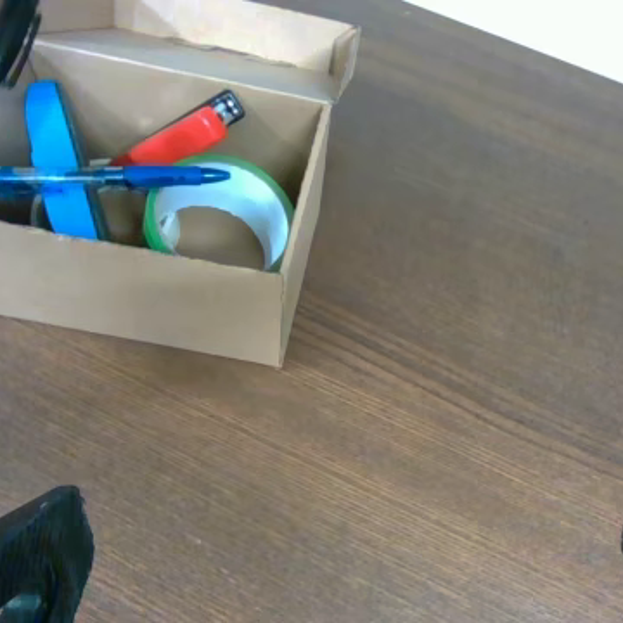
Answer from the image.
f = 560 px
the green tape roll located at (250, 196) from gripper fingertips: 30.2 centimetres
the box located at (142, 54) height off gripper centerline, wrist view: up: 7.1 centimetres
the box located at (142, 54) horizontal offset from tool tip: left: 14.2 centimetres
